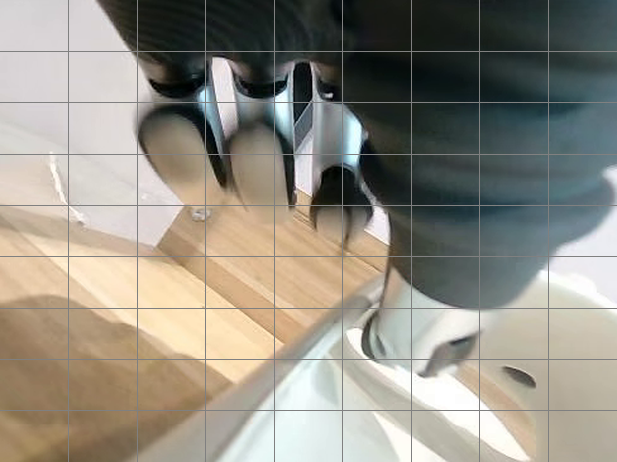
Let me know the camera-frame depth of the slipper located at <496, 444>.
14.5 cm
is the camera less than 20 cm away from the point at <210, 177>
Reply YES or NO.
YES
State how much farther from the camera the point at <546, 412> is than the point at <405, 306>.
5.3 cm
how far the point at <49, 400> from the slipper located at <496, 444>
15.3 cm
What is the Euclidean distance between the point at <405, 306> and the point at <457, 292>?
1.4 cm
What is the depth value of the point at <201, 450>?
7.4 cm
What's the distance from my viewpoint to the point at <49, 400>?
6.3 cm
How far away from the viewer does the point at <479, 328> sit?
7.8 cm
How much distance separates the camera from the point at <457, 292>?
6.9 cm
